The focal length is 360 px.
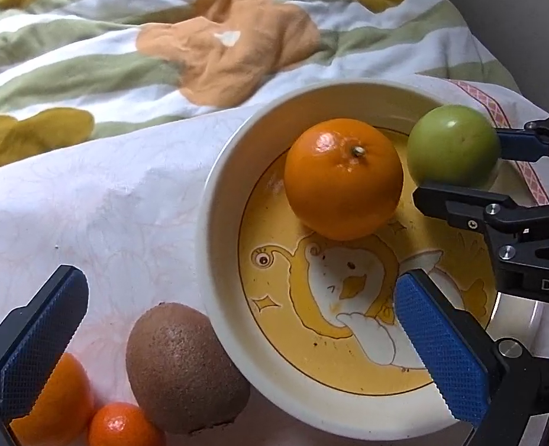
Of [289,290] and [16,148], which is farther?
[16,148]

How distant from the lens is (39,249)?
0.182 m

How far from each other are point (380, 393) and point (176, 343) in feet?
0.338

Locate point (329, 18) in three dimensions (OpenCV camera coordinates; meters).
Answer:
(0.096, -0.328, 0.521)

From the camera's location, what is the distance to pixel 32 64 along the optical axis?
0.442 m

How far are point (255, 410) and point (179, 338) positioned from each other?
59 millimetres

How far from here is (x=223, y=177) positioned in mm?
176

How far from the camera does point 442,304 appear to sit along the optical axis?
91 millimetres

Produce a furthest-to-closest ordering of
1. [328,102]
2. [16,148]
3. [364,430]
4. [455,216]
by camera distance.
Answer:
[16,148]
[328,102]
[455,216]
[364,430]

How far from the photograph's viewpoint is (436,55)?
1.557 feet

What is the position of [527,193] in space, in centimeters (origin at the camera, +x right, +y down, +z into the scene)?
(19.5, -1.4, 22.9)

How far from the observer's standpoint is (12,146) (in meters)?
0.395

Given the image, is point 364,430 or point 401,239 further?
point 401,239

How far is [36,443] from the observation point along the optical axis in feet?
0.385

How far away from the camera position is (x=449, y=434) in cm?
16.5

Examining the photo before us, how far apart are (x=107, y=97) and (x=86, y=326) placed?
1.220 ft

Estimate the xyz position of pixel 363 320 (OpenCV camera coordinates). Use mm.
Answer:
(47, 52, 182)

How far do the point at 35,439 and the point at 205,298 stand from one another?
107 mm

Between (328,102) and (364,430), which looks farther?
(328,102)

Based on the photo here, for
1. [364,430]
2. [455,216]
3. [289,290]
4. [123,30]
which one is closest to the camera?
[364,430]

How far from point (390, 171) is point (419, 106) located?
0.078m

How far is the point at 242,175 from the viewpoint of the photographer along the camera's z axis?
0.621 ft

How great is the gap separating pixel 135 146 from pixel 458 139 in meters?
0.196
